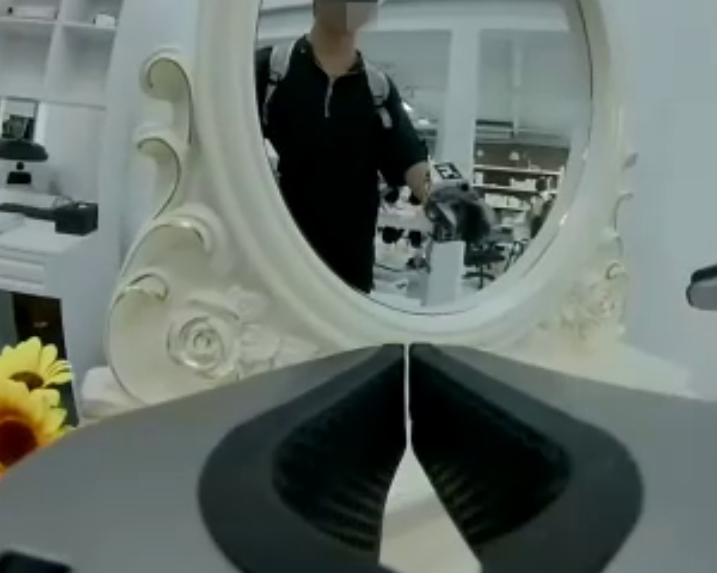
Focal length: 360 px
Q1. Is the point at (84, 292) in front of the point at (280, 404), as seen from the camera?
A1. no

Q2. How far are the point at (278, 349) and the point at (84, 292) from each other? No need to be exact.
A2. around 131 cm

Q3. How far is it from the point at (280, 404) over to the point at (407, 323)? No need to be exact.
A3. around 30 cm

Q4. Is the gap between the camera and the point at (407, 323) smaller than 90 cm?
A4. yes

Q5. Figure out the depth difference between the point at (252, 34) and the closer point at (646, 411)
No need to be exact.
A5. around 17 cm

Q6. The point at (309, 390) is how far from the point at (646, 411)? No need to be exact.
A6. around 8 cm

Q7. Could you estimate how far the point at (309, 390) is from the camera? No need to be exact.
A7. around 9 cm

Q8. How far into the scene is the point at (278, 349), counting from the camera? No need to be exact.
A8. around 34 cm

